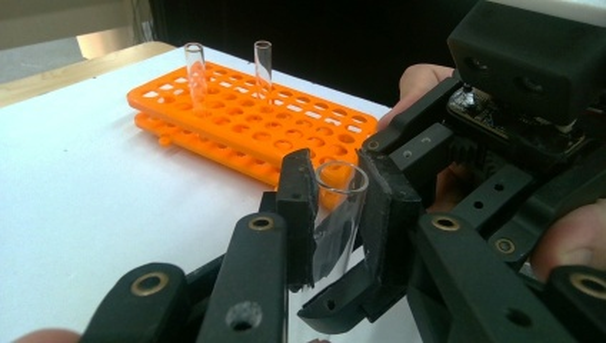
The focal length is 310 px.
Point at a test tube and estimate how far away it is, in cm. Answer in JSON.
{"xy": [195, 50], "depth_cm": 25.1}
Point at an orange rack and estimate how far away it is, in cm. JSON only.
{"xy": [243, 130], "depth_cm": 29.2}
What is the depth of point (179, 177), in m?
0.299
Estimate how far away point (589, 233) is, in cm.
9.9
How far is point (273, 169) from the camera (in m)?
0.291
